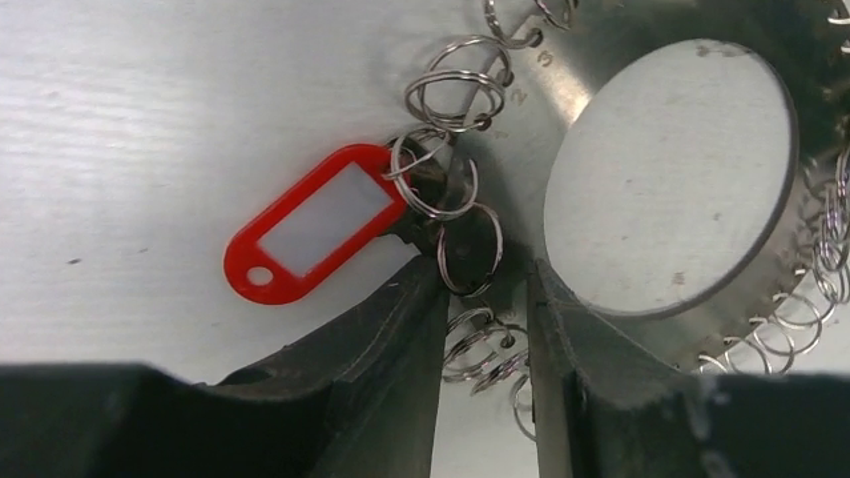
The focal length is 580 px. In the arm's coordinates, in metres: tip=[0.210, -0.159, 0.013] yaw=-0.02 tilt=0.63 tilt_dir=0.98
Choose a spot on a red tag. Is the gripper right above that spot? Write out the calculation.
Red tag: at (341, 207)
Going straight down, the gripper lands at: (476, 260)
Gap right in the picture ≈ -0.032 m
Gap up in the picture ≈ 0.019 m
Picture right, in the arm's axes = (cos(yaw), sin(yaw)) = (cos(-0.02), sin(-0.02)) = (1.000, -0.020)
Picture up, in the arm's axes = (-sin(yaw), cos(yaw)) = (0.020, 1.000)
Move = gap right * picture right + gap up * picture up = -0.032 * (1.000, -0.020) + 0.019 * (0.020, 1.000) = (-0.032, 0.020) m
Target = tip + move = (0.210, -0.159) + (-0.032, 0.020) = (0.178, -0.139) m
Length of the move = sqrt((-0.032)^2 + 0.020^2) = 0.038 m
Lined up (within 0.02 m)? 0.038 >= 0.02, so no
